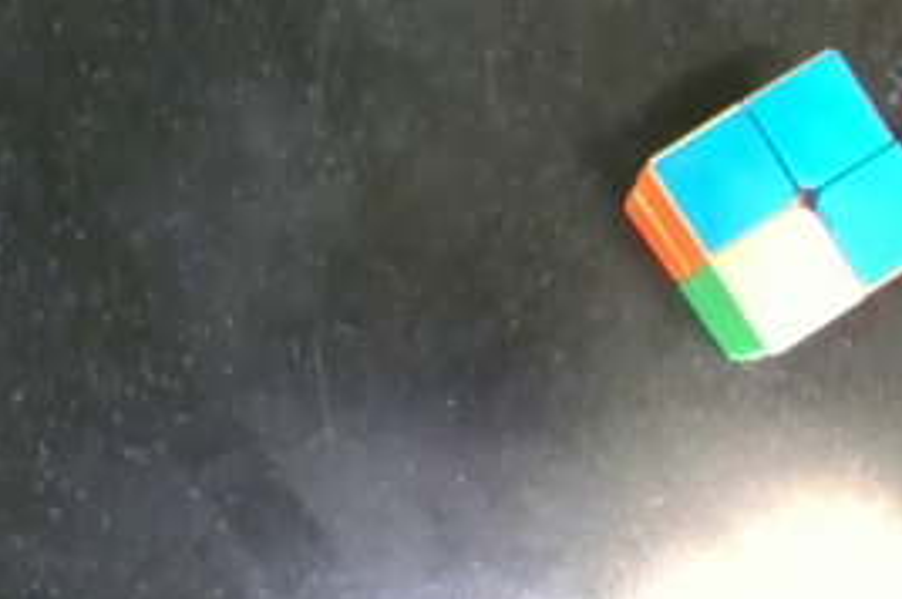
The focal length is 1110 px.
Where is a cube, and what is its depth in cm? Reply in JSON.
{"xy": [789, 213], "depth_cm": 24.3}
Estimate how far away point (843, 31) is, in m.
0.30
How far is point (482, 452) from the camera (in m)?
0.29
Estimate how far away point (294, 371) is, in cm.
28.5
